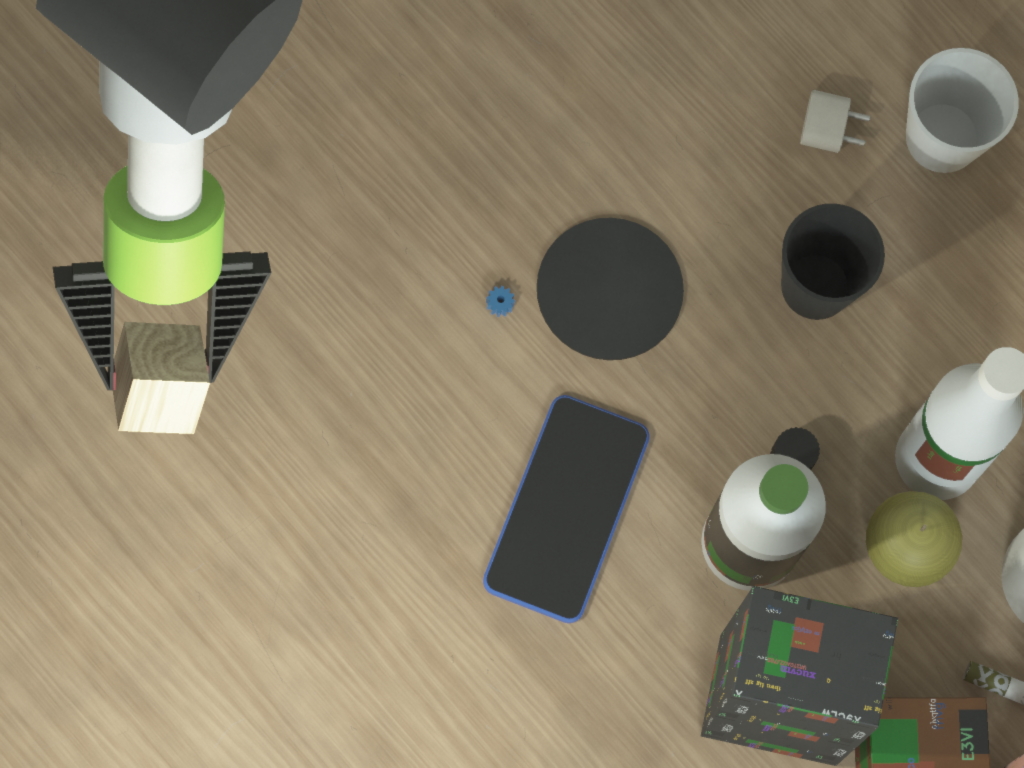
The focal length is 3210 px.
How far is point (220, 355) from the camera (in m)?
1.952
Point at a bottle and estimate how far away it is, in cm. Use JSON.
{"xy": [963, 425], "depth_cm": 206.4}
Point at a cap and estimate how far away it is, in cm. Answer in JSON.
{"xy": [798, 446], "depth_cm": 219.4}
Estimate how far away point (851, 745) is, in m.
2.077
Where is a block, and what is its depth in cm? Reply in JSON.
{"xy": [160, 377], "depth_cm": 193.5}
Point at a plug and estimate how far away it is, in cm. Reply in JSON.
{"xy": [828, 122], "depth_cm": 226.4}
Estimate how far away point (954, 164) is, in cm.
224.6
